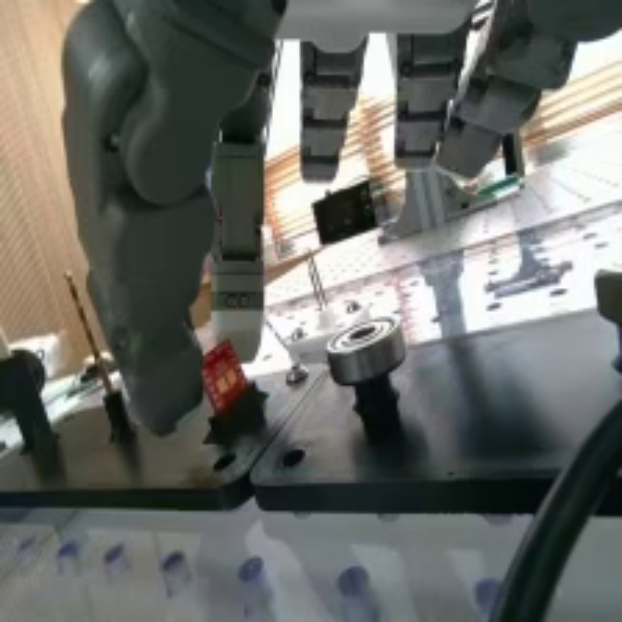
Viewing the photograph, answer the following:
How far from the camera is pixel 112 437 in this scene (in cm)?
17.3

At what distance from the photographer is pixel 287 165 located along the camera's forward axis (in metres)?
2.937

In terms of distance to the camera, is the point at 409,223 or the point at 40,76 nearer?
the point at 409,223

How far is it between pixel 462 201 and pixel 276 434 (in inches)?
16.47

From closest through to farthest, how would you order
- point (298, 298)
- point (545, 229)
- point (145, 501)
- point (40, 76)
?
point (145, 501)
point (545, 229)
point (298, 298)
point (40, 76)

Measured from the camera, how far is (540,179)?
48.9cm

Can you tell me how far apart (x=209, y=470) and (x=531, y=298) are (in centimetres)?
13.8

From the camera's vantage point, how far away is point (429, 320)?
184 mm

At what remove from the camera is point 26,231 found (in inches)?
86.11

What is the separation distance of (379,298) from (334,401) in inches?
5.44

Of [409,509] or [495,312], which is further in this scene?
[495,312]

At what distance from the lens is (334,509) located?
0.090 metres

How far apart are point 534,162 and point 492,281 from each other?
2.451 meters

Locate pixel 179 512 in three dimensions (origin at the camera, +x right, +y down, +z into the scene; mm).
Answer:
(-41, 46, 115)

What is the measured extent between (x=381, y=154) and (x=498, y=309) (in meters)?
2.474

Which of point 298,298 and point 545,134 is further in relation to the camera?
point 545,134

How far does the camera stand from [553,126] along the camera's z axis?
217.0 centimetres

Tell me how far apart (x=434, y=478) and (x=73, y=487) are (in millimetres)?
131

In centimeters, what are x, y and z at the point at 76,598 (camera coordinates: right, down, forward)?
(-6.1, 5.6, 9.7)

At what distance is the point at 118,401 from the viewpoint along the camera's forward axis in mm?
170

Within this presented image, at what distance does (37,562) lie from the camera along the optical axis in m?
0.120

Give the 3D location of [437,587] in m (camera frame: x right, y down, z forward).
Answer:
(0.021, 0.036, 0.065)

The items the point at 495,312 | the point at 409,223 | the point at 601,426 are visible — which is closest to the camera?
the point at 601,426
